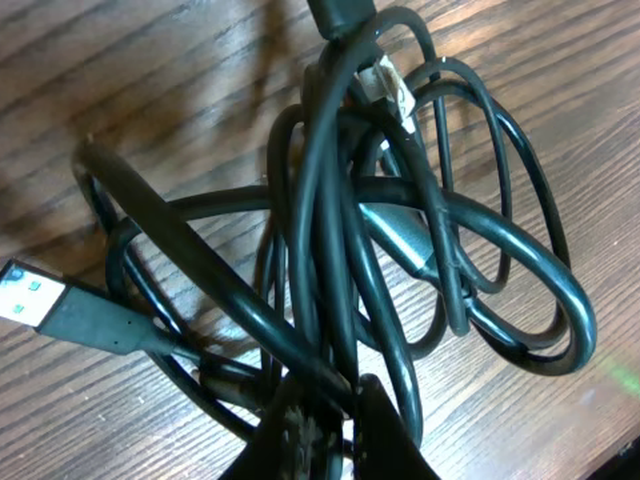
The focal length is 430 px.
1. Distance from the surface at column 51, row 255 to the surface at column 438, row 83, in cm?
12.4 cm.
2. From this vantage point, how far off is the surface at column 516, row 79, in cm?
15.2 cm.
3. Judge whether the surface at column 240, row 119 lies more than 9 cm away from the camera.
Yep.
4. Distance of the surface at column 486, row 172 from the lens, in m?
0.165 m.
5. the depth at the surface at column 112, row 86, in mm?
109 mm.
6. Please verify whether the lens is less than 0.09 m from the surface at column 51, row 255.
Nope.
